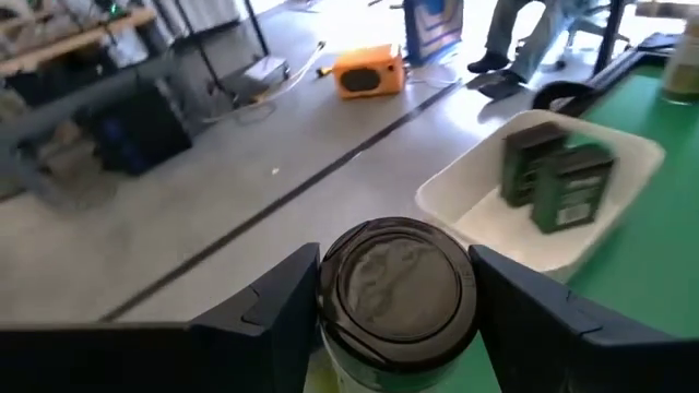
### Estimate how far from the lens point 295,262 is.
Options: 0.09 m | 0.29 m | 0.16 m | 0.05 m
0.09 m

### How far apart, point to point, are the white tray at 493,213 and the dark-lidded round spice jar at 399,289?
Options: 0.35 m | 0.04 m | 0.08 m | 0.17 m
0.35 m

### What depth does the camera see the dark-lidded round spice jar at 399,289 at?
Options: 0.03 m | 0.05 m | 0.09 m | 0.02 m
0.09 m

